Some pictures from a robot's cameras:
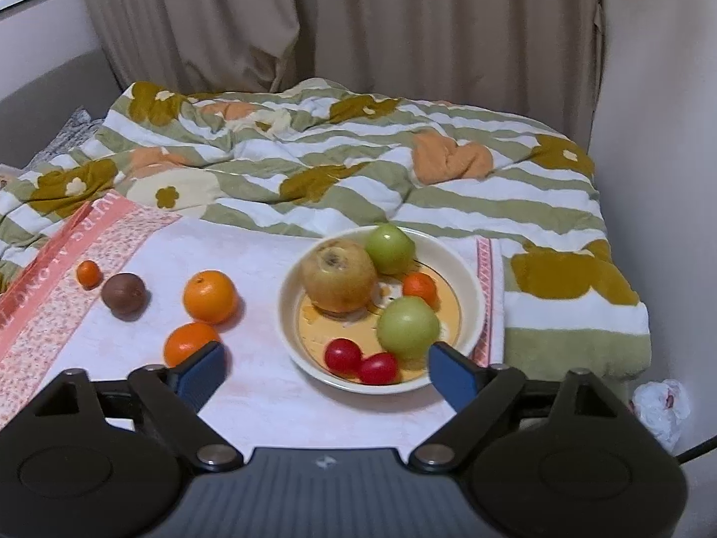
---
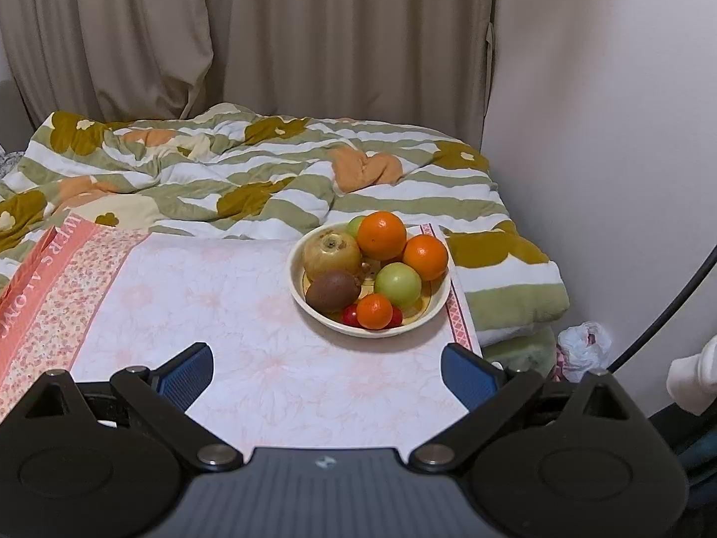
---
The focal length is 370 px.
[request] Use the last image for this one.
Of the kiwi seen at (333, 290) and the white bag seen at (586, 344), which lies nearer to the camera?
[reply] Closer: the kiwi
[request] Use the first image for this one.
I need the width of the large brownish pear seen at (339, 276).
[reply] My estimate is 7 centimeters.
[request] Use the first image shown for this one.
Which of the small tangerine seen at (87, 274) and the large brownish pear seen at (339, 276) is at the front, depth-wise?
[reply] The large brownish pear is in front.
